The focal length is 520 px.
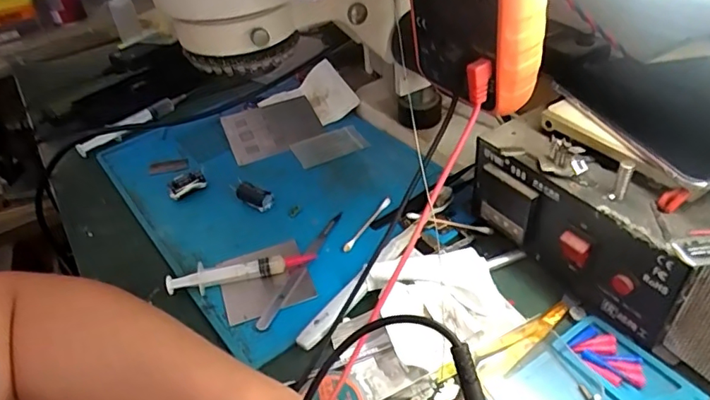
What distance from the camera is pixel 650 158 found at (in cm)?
31.4

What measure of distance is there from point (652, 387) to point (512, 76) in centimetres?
20.2

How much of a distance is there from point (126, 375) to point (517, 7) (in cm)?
28.3

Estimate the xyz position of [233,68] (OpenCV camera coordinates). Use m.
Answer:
(-0.088, -0.096, 0.378)

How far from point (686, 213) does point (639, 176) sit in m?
0.04

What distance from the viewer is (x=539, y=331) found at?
348 mm

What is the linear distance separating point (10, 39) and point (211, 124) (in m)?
0.43

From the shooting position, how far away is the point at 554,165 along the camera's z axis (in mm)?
340

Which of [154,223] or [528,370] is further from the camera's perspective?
[154,223]

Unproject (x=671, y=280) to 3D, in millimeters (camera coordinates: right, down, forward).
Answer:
(178, 45, 292)

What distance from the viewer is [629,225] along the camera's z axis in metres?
0.30

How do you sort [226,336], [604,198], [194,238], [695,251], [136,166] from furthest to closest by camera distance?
[136,166]
[194,238]
[226,336]
[604,198]
[695,251]

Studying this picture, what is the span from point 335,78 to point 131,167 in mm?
243

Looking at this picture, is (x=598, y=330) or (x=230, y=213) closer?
(x=598, y=330)

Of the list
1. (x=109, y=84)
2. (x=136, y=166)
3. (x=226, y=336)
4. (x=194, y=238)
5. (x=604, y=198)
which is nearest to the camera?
(x=604, y=198)

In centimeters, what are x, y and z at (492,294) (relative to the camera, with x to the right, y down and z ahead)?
(9.8, 6.7, 37.1)

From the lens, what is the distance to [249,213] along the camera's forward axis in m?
0.47

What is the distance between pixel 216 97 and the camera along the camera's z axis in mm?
657

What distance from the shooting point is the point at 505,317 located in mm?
367

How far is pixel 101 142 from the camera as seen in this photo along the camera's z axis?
0.57 m

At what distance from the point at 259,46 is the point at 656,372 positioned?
13.01 inches

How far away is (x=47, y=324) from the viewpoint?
0.31m

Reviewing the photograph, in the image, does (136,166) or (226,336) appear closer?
(226,336)
